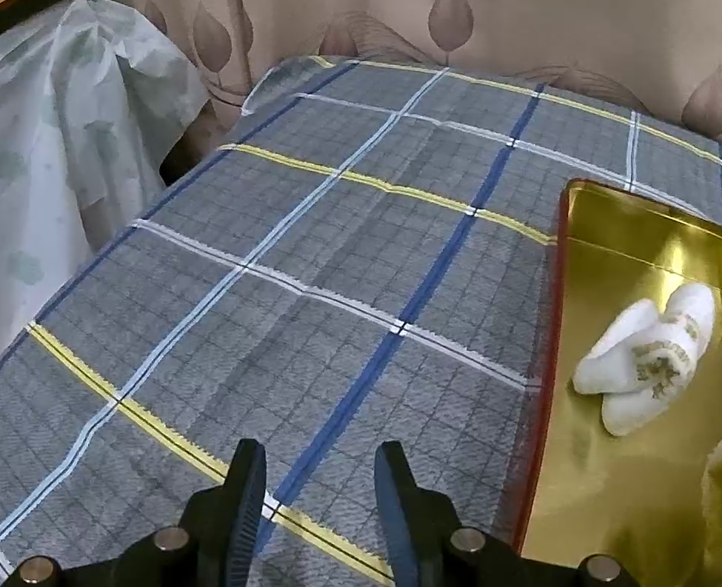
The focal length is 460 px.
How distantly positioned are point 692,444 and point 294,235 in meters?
0.266

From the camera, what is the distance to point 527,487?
0.132 metres

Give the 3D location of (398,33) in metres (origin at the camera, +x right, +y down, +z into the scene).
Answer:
(0.050, -0.309, 0.478)

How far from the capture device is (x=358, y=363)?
222mm

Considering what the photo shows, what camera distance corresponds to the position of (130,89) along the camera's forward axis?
2.111ft

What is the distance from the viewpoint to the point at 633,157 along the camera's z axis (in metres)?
0.343

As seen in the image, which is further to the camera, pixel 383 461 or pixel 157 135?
pixel 157 135

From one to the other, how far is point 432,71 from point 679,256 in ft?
1.081

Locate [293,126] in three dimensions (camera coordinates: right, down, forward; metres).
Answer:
(-0.058, -0.151, 0.387)

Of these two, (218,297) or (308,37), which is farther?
(308,37)

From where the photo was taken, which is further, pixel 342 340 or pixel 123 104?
pixel 123 104

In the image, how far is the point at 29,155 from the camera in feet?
1.711

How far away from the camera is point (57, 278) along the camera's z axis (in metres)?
0.580

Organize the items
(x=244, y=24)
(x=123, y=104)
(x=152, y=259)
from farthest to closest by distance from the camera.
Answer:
(x=123, y=104) > (x=244, y=24) > (x=152, y=259)

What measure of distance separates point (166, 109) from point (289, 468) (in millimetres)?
741

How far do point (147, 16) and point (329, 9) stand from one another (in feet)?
1.165

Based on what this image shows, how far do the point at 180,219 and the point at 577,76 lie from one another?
0.414 m

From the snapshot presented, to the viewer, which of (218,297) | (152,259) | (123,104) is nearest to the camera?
(218,297)

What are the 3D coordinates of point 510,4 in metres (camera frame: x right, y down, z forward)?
(0.161, -0.302, 0.385)

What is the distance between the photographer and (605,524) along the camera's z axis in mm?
161

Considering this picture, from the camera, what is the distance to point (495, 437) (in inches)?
7.60

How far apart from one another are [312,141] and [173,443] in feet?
0.885

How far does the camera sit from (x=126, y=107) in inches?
24.87
